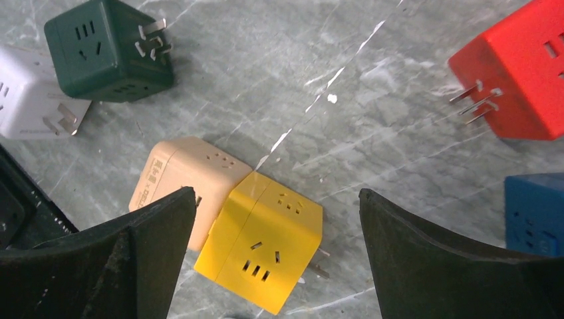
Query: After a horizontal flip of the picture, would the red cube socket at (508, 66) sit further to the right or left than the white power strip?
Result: left
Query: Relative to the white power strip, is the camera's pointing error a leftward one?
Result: no
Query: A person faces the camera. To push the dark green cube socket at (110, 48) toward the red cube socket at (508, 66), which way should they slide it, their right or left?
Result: left
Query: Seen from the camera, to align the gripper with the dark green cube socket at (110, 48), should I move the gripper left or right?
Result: left
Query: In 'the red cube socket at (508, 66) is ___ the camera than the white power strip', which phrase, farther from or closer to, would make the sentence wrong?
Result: farther from
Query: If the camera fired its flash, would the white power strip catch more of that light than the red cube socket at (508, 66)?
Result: no
